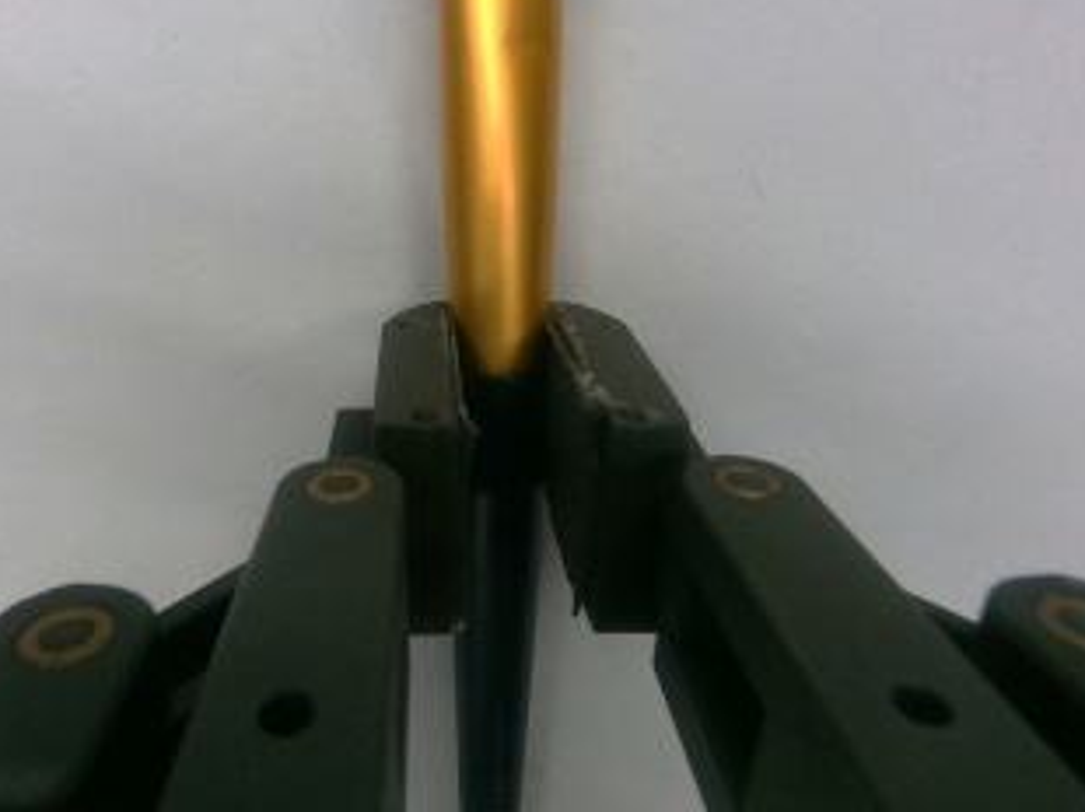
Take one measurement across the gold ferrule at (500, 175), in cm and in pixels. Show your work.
Actual span ≈ 1.2 cm
Opposite edges: (446, 175), (554, 175)
Span in pixels = 554 - 446 = 108 px
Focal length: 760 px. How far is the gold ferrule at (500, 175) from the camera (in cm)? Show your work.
Depth = focal length * actual span / span in pixels = 760 * 1.2 / 108 = 8.4 cm
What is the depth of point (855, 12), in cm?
9.4
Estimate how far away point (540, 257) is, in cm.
8.6
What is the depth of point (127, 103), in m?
0.100
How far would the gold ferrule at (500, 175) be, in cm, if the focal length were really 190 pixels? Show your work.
Depth = focal length * actual span / span in pixels = 190 * 1.2 / 108 = 2.1 cm
